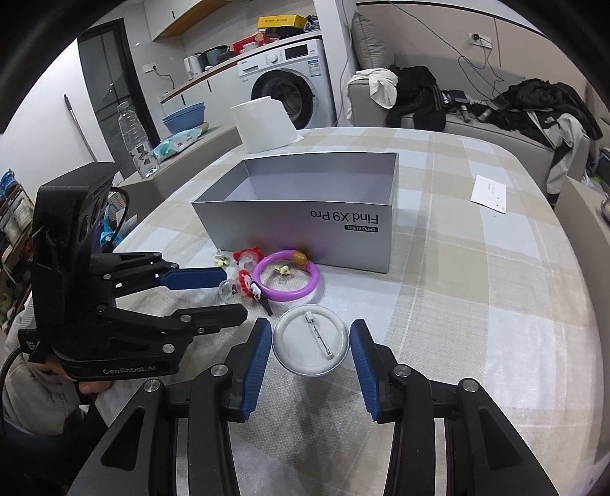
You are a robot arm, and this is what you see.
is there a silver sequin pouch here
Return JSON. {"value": false}
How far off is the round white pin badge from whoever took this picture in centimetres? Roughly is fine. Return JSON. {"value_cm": 12}
